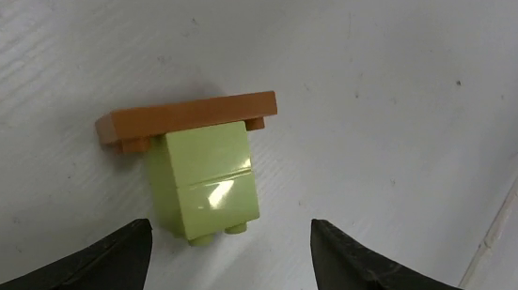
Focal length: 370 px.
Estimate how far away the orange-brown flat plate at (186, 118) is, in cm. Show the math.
Real size ≈ 6.9 cm
Edge pixels: (98, 135), (277, 110)
Size in the image = sqrt((277 - 98)^2 + (135 - 110)^2) = 181 px
Distance = focal length * real size / size in the image = 370 * 6.9 / 181 = 14.1 cm
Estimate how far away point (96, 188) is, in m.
0.142
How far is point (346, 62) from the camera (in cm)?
20.5
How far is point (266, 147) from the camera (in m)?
0.180
